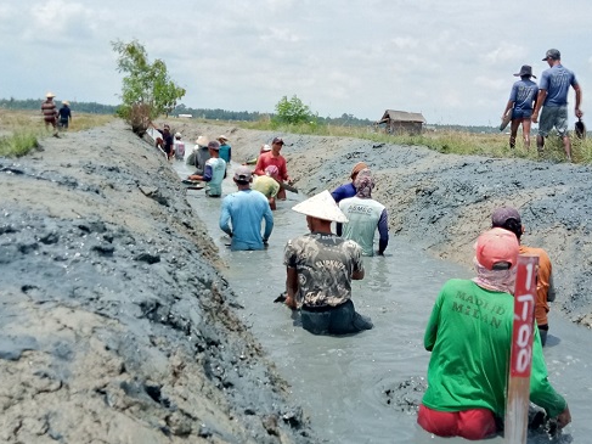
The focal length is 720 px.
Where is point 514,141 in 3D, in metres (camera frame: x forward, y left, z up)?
(14.92, -4.61, 1.69)

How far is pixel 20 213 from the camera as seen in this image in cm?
582

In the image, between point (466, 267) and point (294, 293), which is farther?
point (466, 267)

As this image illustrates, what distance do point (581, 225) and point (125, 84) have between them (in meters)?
39.0

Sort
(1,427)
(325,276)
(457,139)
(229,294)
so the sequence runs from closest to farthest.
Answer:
(1,427)
(325,276)
(229,294)
(457,139)

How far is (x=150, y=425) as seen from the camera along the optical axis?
3.07 meters

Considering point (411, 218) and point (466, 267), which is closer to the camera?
point (466, 267)

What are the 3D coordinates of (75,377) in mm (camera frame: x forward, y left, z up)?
(3181, 959, -680)

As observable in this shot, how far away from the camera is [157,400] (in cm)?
336

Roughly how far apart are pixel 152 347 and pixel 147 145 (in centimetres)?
1950

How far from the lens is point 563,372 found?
20.5ft

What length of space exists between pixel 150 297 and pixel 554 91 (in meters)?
9.95

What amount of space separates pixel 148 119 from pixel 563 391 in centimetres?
2661

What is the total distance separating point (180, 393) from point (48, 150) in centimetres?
933

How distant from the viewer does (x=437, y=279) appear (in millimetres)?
9808

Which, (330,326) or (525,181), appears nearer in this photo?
(330,326)

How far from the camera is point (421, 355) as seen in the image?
648cm

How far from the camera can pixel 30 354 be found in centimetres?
325

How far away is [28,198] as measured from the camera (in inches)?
256

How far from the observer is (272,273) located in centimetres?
942

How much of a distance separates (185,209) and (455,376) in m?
7.58

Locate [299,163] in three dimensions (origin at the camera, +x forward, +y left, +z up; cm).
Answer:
(2427, -13, 197)

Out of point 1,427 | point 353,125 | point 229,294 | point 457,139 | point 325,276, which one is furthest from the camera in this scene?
point 353,125
